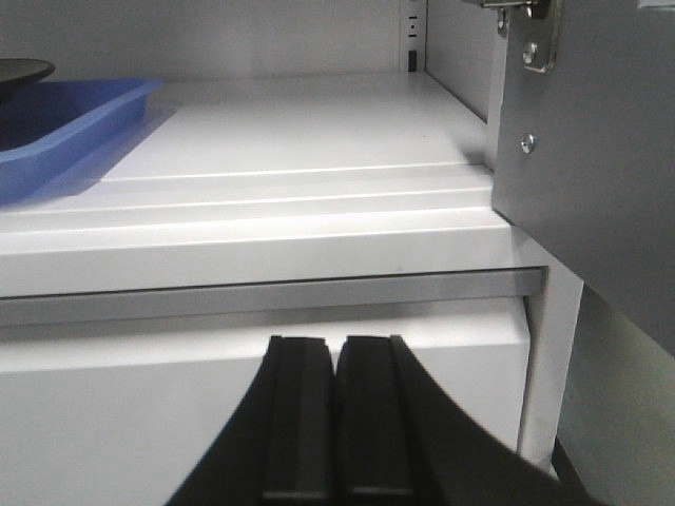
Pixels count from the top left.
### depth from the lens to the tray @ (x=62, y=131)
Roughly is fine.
The depth is 0.31m.

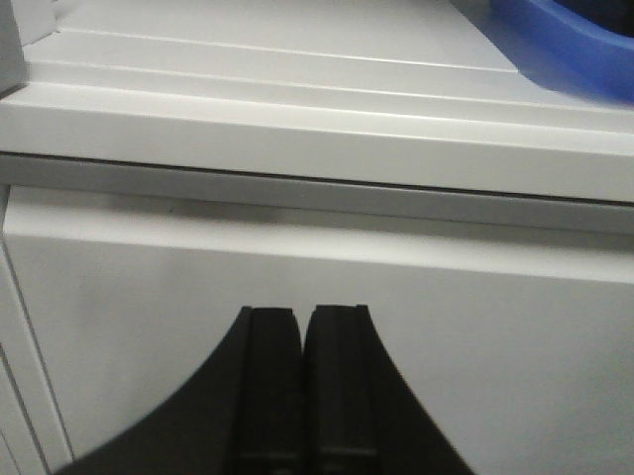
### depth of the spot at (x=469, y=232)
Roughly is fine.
The depth is 0.23m.

